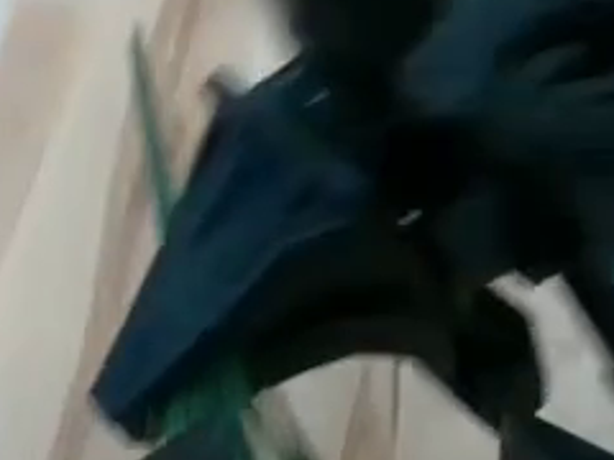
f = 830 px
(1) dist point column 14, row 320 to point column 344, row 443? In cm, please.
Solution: 14.4 centimetres
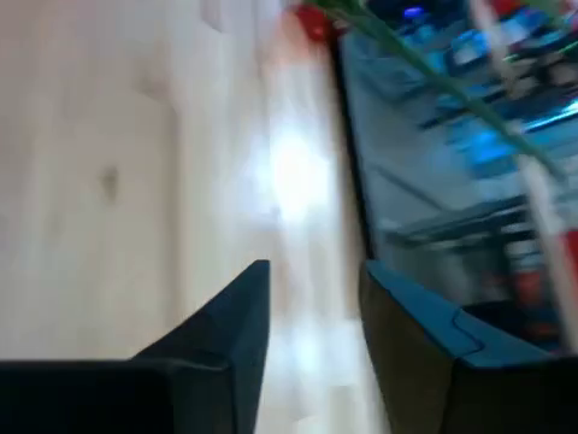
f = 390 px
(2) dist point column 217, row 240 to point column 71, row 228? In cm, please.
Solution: 9.6 centimetres
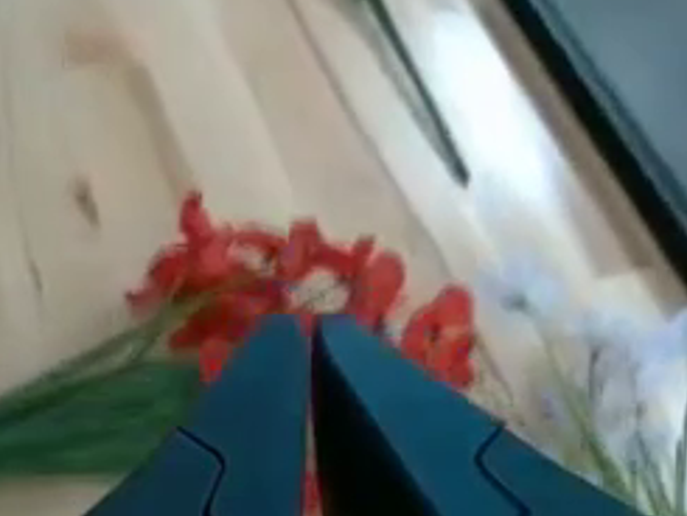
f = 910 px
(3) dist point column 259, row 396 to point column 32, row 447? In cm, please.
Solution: 22.6 centimetres
